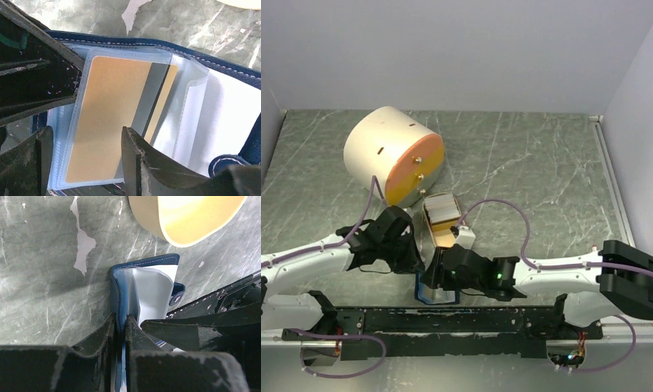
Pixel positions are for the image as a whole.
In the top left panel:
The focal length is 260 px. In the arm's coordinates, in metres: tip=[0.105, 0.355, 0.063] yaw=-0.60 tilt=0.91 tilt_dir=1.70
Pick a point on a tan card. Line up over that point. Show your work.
Tan card: pixel (108, 97)
Spot straight below the gripper: (87, 134)
Error right in the image ≈ 0.009 m
Error up in the image ≈ 0.021 m
Image right, in the arm's axes = (cos(yaw), sin(yaw)) = (cos(-0.60), sin(-0.60)) = (0.825, -0.565)
Image up, in the arm's axes = (-sin(yaw), cos(yaw)) = (0.565, 0.825)
Move = error right × image right + error up × image up = 0.009 × (0.825, -0.565) + 0.021 × (0.565, 0.825) = (0.019, 0.012) m
New position = tip + move = (0.105, 0.355) + (0.019, 0.012) = (0.124, 0.367) m
Distance to move = √(0.019² + 0.012²) = 0.022 m
Lined up before the move (within 0.02 m)? 0.022 ≥ 0.02, so no
